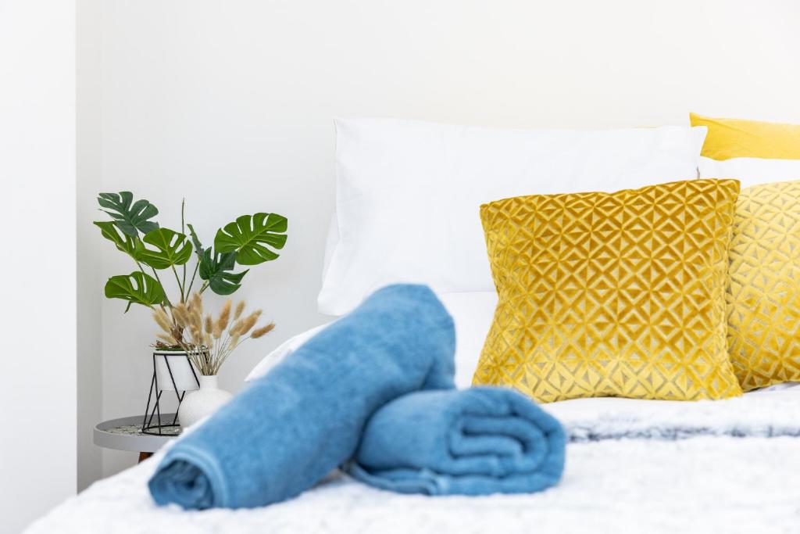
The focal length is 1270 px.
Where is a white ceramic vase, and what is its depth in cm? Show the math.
Location: (201, 401)
Edges: (180, 422), (219, 386)
Span in pixels = sqrt((219 - 180)^2 + (422 - 386)^2) = 53 px
True span ≈ 11.0 cm
Distance = focal length * true span / span in pixels = 1270 * 11.0 / 53 = 263.6 cm
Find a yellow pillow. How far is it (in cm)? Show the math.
Location: (612, 293)
Edges: (494, 314), (725, 274)
Span in pixels = sqrt((725 - 494)^2 + (314 - 274)^2) = 234 px
True span ≈ 37.8 cm
Distance = focal length * true span / span in pixels = 1270 * 37.8 / 234 = 205.2 cm
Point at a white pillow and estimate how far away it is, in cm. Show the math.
Location: (453, 182)
Edges: (337, 231), (702, 128)
Span in pixels = sqrt((702 - 337)^2 + (231 - 128)^2) = 379 px
True span ≈ 76.4 cm
Distance = focal length * true span / span in pixels = 1270 * 76.4 / 379 = 256.0 cm
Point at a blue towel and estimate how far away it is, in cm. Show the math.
Location: (312, 405)
Edges: (158, 503), (446, 311)
Span in pixels = sqrt((446 - 158)^2 + (503 - 311)^2) = 346 px
True span ≈ 42.4 cm
Distance = focal length * true span / span in pixels = 1270 * 42.4 / 346 = 155.6 cm
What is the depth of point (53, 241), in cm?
238.1
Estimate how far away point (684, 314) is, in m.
2.021
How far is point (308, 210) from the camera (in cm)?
304.7
